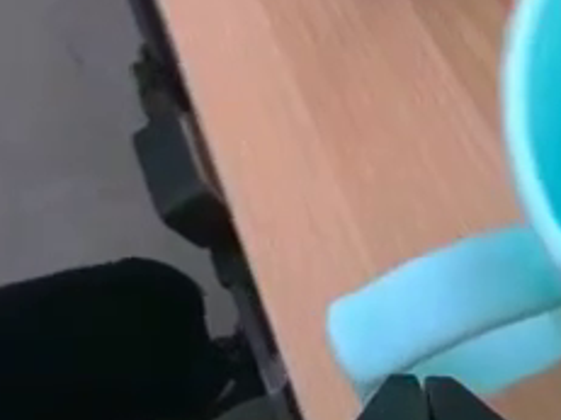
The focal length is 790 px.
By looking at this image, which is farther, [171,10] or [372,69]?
[171,10]

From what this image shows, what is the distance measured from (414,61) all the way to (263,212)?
57mm

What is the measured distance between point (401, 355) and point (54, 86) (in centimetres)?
120.4

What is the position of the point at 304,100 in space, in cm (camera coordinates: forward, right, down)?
(21.9, 0.7, -2.9)

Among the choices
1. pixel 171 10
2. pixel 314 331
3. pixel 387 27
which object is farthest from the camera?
pixel 171 10

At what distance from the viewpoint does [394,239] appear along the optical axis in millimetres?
197

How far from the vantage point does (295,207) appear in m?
0.209

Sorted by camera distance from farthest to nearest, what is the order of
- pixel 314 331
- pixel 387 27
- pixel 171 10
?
pixel 171 10 > pixel 387 27 > pixel 314 331

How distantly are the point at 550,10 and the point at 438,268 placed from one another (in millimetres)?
39

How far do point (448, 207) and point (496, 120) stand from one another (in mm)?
26

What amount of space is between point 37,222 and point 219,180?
1.000 m

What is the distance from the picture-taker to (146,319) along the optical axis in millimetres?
756

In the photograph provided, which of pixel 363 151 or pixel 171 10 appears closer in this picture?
pixel 363 151

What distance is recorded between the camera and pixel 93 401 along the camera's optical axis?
71.8cm

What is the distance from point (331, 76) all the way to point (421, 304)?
0.121m

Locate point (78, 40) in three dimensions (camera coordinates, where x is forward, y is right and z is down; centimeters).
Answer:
(125.6, -30.1, -25.5)

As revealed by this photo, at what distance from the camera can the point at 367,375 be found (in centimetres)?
10.9

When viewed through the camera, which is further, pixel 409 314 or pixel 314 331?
pixel 314 331

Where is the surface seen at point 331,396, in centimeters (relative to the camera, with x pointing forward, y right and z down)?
(18.9, 1.3, 4.6)

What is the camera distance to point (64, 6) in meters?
1.290

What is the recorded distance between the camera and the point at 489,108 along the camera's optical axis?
0.200 metres

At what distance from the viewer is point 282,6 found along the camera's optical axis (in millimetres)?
231

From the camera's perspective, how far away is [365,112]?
211 millimetres
